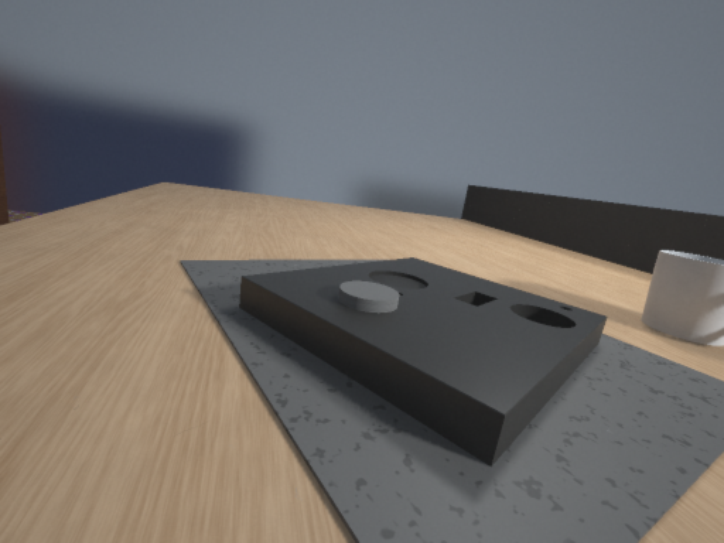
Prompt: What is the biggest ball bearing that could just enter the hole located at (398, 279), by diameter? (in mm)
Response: 52 mm.

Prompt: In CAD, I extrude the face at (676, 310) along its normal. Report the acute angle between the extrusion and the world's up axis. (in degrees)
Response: 86°.

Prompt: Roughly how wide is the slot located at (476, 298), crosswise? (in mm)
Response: 20 mm.

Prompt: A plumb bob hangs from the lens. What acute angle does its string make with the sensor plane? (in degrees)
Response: 14°.

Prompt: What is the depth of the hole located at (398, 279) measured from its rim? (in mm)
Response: 4 mm.

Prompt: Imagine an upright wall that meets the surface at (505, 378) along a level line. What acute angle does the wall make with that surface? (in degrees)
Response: 90°.

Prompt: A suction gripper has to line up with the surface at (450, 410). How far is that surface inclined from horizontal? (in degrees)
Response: 90°.

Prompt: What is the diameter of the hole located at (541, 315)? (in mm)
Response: 46 mm.

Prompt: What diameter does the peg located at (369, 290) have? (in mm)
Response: 41 mm.

